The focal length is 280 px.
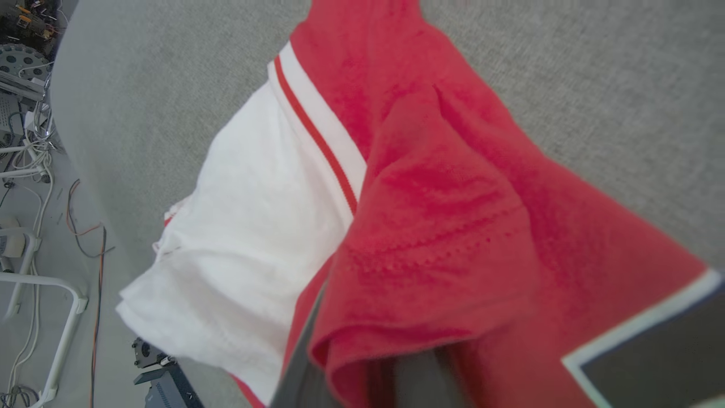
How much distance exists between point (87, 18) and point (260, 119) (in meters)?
0.290

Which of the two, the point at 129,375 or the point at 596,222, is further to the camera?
the point at 129,375

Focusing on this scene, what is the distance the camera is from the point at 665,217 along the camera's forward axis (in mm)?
70

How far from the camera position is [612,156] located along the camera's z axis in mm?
76

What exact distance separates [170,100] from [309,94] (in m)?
0.119

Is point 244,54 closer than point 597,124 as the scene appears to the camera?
No

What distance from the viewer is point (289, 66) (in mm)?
110

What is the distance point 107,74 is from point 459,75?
276 mm

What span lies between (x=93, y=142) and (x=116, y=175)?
5.5cm

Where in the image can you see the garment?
[441,198]

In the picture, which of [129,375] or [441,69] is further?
[129,375]

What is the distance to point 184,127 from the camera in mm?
161

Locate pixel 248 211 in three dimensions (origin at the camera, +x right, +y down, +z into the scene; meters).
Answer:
(-0.045, 0.003, 0.113)

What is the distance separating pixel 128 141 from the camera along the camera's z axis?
19.4 cm

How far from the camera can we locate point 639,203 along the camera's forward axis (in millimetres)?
73

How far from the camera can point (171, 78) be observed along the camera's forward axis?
17.0 cm

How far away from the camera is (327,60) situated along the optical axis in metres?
0.106

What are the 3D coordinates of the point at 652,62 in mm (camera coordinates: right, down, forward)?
(81, -39, 73)
